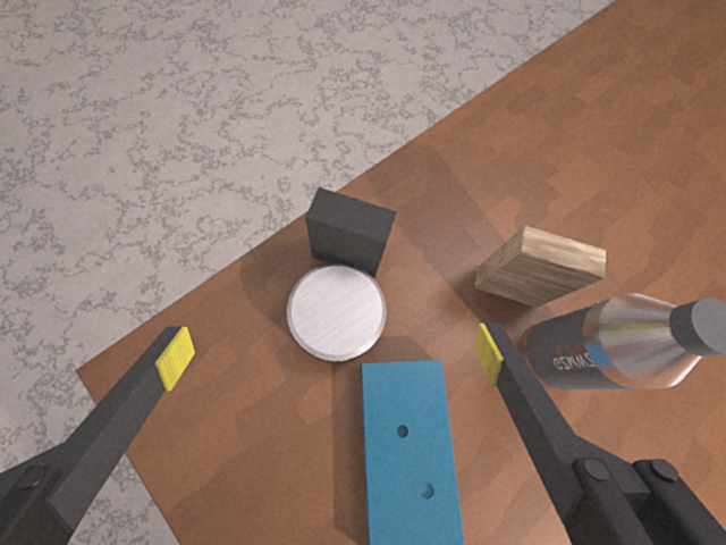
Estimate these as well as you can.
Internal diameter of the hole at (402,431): 1.0 centimetres
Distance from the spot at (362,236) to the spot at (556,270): 15.4 centimetres
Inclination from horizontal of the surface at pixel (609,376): 90 deg
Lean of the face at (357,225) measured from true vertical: 90 deg
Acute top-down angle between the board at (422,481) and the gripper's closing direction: 88 deg
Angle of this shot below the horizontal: 70 deg
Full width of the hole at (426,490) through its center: 1.1 centimetres
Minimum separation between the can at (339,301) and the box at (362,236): 0.6 centimetres
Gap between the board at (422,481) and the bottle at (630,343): 8.0 centimetres
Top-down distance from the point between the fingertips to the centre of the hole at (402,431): 7.4 centimetres
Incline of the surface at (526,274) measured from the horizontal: 90 deg
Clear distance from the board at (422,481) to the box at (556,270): 8.5 centimetres
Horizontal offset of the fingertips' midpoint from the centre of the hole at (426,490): 11.6 centimetres
